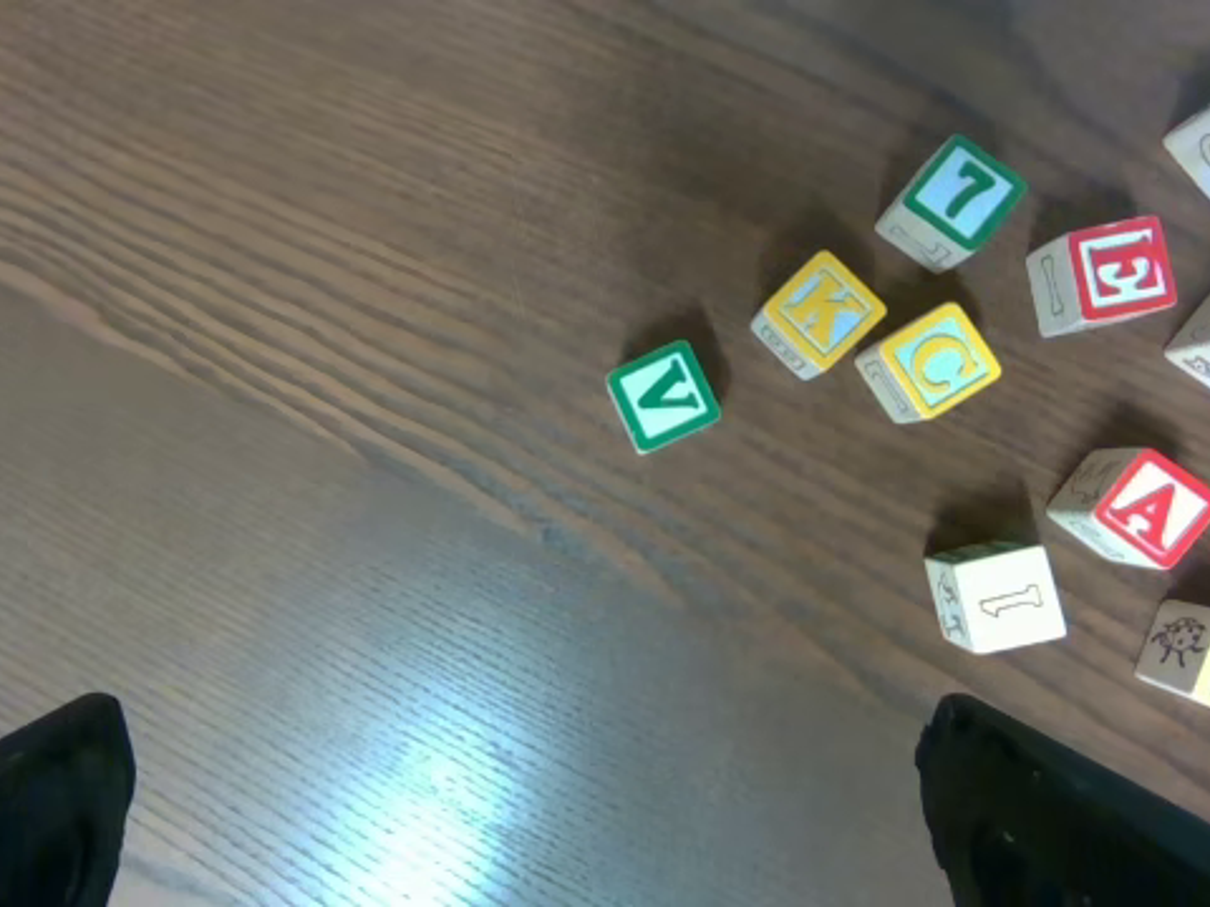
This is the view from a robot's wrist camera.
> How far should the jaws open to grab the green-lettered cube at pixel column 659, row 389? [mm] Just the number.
31
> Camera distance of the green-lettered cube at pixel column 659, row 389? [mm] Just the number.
280
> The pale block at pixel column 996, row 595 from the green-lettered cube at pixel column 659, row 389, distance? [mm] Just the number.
128
